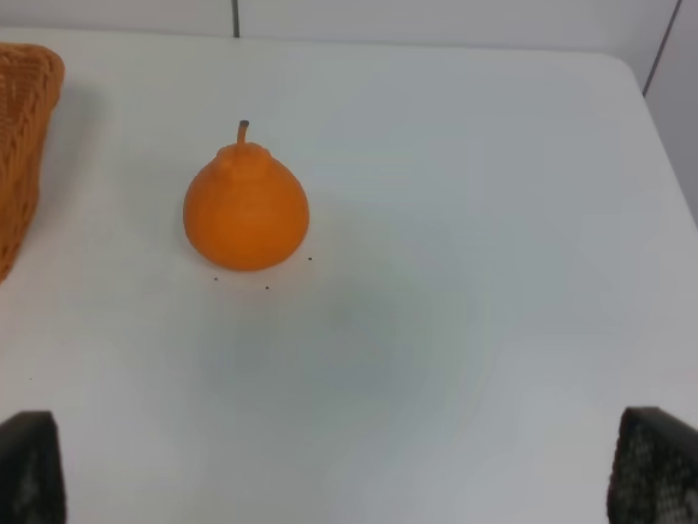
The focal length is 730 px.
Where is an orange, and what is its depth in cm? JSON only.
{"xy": [244, 210], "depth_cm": 46.6}
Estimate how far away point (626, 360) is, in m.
0.458
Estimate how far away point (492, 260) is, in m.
0.512
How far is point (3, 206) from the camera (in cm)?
45.4
